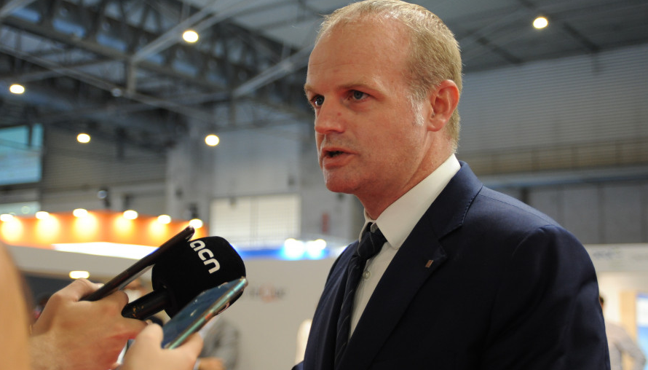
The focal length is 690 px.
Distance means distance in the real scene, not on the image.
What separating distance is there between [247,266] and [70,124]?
1506cm

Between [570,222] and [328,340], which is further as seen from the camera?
[570,222]

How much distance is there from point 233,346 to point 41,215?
3.90 meters

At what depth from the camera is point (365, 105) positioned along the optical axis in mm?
1427

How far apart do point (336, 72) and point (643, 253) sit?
29.2ft

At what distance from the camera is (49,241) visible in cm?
937

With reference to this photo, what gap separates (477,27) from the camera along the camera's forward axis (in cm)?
1512

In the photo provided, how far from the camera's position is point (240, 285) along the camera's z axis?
0.92 meters

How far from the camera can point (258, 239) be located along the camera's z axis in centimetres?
2001

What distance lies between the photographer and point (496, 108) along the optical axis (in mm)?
17700

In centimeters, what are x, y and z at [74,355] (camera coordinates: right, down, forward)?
(-42, 29, 117)

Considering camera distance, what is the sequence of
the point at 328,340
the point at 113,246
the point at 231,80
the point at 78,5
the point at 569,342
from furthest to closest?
the point at 231,80 → the point at 78,5 → the point at 113,246 → the point at 328,340 → the point at 569,342

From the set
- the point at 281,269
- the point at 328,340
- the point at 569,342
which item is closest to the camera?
the point at 569,342

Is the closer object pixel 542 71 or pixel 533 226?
pixel 533 226

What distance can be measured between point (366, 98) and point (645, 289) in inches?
382

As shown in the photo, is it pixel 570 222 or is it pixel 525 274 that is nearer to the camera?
pixel 525 274

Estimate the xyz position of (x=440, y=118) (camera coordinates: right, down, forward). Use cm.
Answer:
(25, -15, 152)

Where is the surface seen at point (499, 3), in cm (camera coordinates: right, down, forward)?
(353, -366, 1392)

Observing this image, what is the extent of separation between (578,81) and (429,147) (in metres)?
16.6

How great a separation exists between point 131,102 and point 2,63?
11.4 feet

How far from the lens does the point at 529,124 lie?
17.3m

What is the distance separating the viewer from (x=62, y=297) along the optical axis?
1182 mm

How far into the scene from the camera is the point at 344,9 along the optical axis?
157 cm
